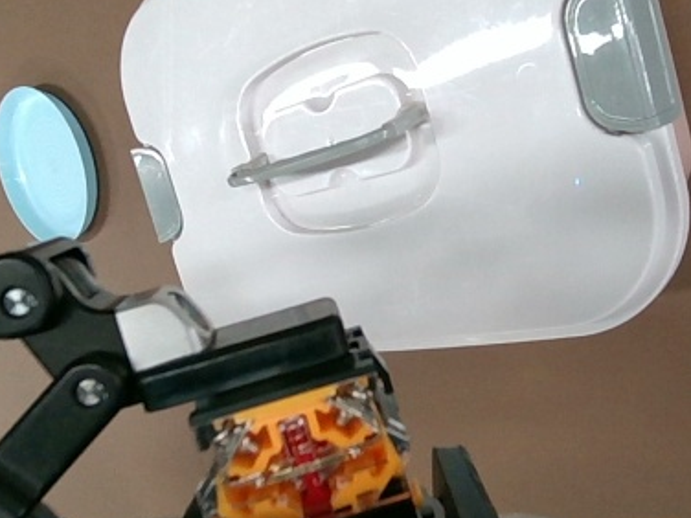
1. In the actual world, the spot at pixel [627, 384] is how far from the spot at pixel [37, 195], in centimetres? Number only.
68.7
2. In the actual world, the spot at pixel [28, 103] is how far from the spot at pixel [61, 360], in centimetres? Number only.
76.8
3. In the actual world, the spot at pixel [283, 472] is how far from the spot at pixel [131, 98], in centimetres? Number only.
38.2
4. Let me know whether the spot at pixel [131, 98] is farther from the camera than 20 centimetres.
yes
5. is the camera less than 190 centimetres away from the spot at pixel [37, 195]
yes
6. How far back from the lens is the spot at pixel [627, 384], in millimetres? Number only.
473
